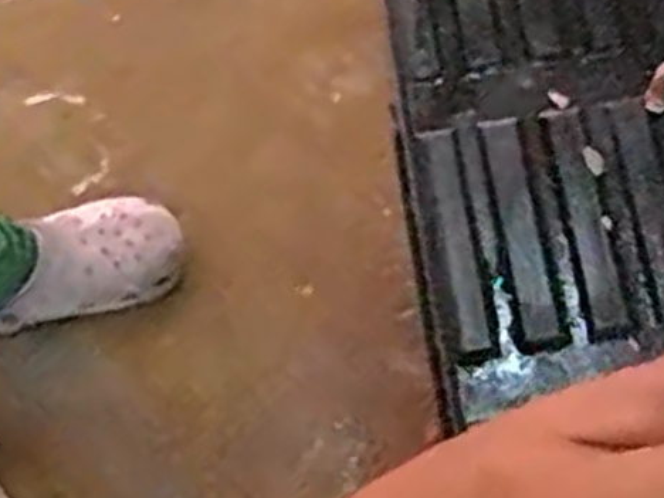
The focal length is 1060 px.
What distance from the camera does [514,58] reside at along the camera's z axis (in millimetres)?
346

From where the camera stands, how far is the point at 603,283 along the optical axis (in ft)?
1.06

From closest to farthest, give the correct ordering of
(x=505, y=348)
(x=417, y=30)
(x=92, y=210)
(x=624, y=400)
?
(x=624, y=400) < (x=505, y=348) < (x=417, y=30) < (x=92, y=210)

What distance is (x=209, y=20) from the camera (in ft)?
4.41

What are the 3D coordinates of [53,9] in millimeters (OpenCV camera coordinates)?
(-361, -310, 1359)

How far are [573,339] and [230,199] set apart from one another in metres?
0.99

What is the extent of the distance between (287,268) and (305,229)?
0.178 feet

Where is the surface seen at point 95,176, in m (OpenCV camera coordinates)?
(-0.279, -0.086, 1.262)

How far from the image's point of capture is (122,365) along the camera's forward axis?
1.22 meters

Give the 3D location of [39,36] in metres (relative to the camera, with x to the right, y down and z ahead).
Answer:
(-0.372, -0.270, 1.338)

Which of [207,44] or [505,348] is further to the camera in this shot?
[207,44]

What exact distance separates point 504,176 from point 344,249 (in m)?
0.93

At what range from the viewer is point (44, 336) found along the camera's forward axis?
1.22 m

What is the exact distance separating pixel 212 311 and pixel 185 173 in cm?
17.5

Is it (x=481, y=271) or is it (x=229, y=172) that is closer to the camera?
(x=481, y=271)

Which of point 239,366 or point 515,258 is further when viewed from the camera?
point 239,366

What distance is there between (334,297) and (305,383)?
0.351 ft

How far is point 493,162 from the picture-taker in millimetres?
337

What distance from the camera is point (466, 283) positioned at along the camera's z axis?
0.33m

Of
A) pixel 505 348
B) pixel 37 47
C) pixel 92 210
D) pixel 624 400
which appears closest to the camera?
pixel 624 400

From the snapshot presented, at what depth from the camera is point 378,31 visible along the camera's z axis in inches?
50.89

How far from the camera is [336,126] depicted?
1.30 meters

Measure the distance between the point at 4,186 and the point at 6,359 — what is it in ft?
0.65
